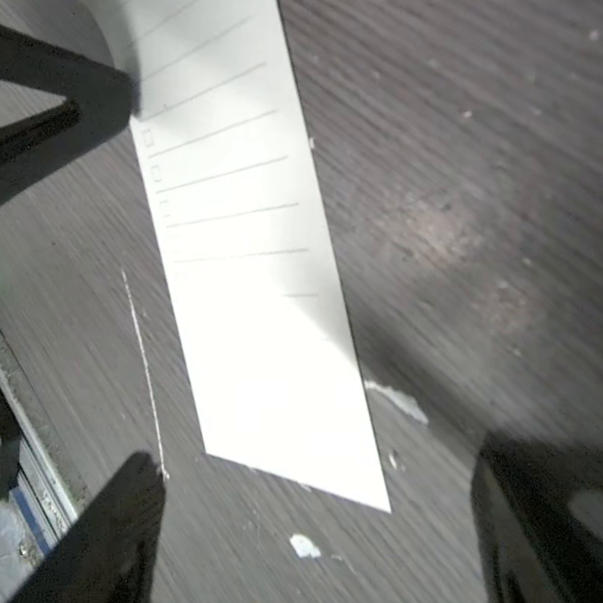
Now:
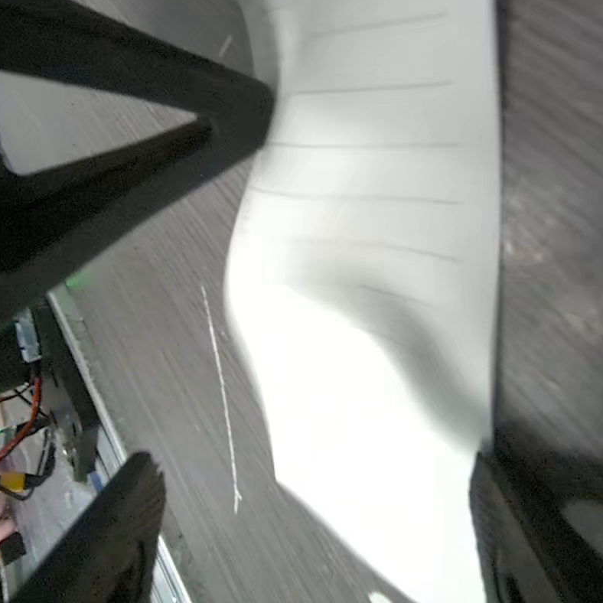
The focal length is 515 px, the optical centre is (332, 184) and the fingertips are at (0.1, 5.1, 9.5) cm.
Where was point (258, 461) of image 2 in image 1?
[184, 436]
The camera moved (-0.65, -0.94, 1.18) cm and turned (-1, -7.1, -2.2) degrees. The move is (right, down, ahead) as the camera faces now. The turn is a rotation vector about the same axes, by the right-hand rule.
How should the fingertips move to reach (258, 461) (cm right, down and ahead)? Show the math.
In image 1: (184, 436)
Lens distortion: small
Without the rotation = (184, 436) rotated by (1, 7.1, 2.2) degrees = (243, 414)
Disparity in y = 414 − 461 = -47 px
Pixels from centre = 414 − 184 = 230 px
Depth = (focal length × move down − pixels from centre × move ahead) / disparity = (515 × (-0.94) − 230 × 1.18) / (-47) = (-484.1 − 271.4) / (-47) = -755.5 / (-47) = 16.1 cm
Right of the camera ≈ -2.3 cm
Down from the camera ≈ 8.1 cm
Offset = (right, down, depth) − fingertips = (-2.3, 8.1, 16.1) − (0.1, 5.1, 9.5) = (-2.4, 3.0, 6.6) cm
Between the fingers? no
